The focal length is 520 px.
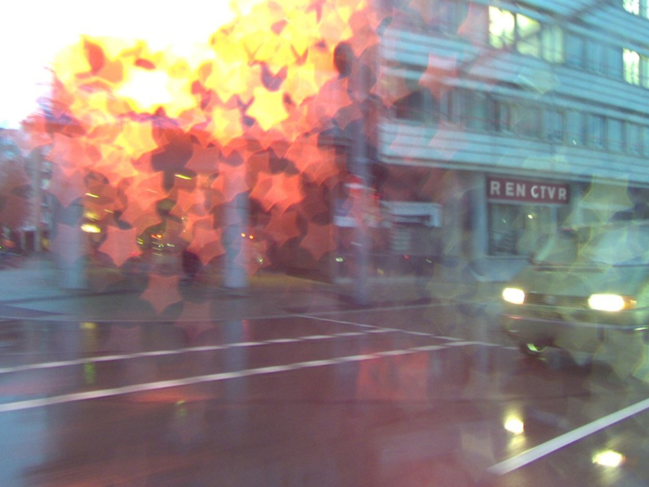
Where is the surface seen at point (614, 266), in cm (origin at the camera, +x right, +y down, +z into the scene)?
(356, 26, 663)

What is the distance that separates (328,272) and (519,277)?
1302cm

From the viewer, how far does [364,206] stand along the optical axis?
15.0 meters

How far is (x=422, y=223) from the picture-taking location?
21316mm

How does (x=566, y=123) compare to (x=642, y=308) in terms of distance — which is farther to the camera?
(x=566, y=123)

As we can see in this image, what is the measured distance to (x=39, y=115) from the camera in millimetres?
14648

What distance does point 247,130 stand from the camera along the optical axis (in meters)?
16.6

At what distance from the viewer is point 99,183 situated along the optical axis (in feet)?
69.9

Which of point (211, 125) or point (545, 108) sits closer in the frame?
point (211, 125)

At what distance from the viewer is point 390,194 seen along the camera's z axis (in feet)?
68.2

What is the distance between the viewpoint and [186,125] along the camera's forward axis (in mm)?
16979

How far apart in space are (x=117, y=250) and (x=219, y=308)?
1368cm

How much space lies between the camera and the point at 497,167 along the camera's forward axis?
20.4 meters

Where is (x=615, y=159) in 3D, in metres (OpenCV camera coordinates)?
(13.04, -3.67, 24.13)

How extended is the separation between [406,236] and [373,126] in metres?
6.81

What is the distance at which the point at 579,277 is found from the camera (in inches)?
265

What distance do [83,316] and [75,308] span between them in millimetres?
1087

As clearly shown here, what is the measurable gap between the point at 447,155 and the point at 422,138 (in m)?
1.26

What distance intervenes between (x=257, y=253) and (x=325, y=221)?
7718 mm

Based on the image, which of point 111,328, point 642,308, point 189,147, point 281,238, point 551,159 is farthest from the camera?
point 281,238

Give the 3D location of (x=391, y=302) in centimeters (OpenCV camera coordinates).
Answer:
(187, 161, 1488)

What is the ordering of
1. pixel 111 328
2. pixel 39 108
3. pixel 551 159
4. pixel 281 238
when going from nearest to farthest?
pixel 111 328, pixel 39 108, pixel 551 159, pixel 281 238

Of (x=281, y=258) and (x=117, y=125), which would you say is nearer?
(x=117, y=125)
